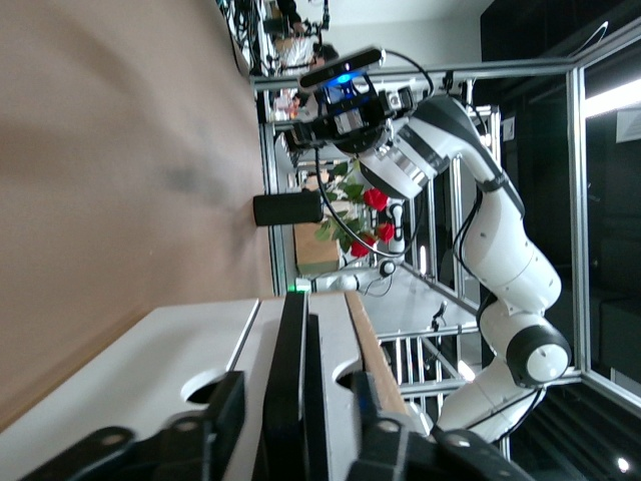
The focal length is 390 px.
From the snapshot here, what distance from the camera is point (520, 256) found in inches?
22.81

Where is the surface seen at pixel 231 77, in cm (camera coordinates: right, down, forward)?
(-23.0, -41.9, 96.8)

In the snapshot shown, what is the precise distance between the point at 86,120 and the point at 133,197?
0.09 m

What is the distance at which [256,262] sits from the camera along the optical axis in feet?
3.67

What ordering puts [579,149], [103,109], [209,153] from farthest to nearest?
1. [579,149]
2. [209,153]
3. [103,109]

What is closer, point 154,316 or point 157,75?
point 154,316

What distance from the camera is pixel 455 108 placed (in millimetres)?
537

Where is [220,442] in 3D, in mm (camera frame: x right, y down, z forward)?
(-34, 65, 127)

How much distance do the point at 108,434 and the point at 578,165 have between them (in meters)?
1.70

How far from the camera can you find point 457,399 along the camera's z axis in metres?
0.78

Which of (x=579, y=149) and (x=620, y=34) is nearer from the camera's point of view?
(x=620, y=34)

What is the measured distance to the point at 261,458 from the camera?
5.91 inches

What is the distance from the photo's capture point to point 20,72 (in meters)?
0.24

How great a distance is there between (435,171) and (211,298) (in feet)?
1.29

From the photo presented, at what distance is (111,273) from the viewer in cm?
32.5

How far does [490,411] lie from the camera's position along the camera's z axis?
0.71m

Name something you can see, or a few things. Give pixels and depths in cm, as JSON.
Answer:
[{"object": "handle", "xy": [290, 352], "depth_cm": 17.6}]

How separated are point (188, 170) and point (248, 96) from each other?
78.5 cm
